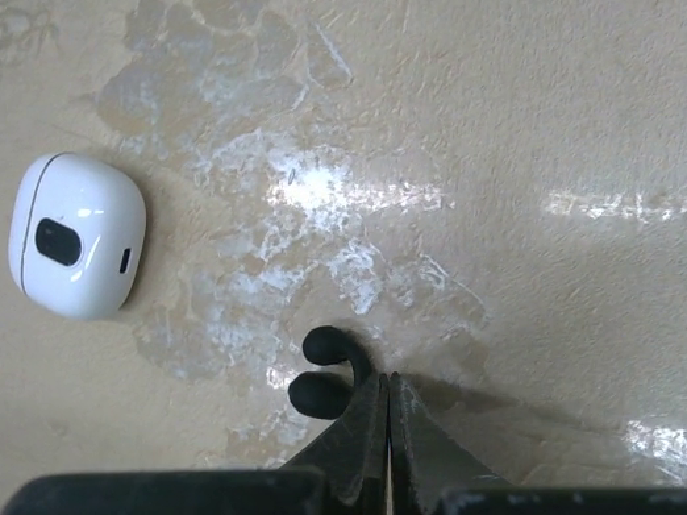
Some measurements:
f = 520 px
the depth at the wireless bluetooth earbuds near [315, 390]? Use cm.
15.7 cm.
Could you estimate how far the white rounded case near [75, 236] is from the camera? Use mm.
160 mm.
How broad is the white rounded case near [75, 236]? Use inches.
1.7 in.
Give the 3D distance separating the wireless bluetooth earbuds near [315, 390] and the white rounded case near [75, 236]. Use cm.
8.9 cm.
